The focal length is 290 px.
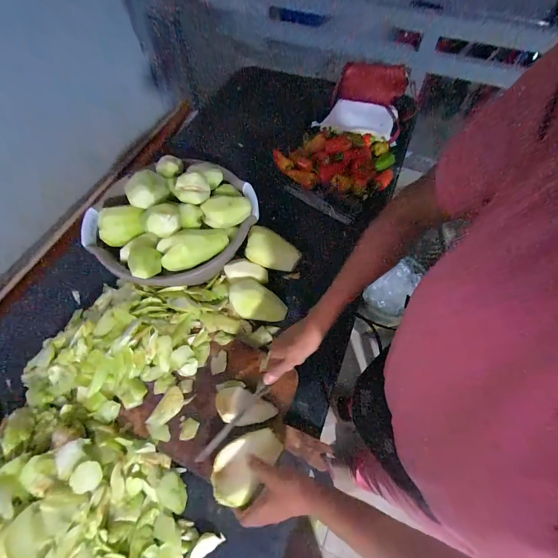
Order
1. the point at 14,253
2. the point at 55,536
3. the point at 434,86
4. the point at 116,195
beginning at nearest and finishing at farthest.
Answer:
the point at 55,536 → the point at 116,195 → the point at 434,86 → the point at 14,253

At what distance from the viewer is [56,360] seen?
22.87 inches

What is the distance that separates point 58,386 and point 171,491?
0.300 m

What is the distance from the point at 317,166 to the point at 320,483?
77.3cm

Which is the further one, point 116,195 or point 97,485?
point 116,195

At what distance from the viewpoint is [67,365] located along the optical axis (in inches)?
22.70

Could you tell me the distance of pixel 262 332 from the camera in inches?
25.29

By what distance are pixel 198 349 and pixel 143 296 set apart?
7.10 inches

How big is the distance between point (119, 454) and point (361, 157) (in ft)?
3.079

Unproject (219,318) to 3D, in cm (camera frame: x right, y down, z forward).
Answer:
(-13.2, 8.6, 63.7)

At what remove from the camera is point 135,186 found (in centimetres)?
57.1

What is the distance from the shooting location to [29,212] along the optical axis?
1.174 meters

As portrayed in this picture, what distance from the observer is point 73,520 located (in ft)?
1.463

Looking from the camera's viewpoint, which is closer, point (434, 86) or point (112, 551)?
point (112, 551)

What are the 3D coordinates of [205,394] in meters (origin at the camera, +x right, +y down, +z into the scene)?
(-0.143, 0.225, 0.564)

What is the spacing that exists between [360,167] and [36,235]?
136.5 centimetres

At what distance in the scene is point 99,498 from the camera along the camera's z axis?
46.7 cm

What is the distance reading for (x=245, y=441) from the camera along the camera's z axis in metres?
0.481

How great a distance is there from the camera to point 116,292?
0.658 metres

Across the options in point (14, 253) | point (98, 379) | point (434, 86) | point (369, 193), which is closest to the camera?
point (98, 379)

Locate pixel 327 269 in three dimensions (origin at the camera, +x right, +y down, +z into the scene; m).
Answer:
(0.123, -0.025, 0.734)

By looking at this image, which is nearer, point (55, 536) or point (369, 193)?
point (55, 536)

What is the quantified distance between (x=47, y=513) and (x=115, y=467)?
100mm
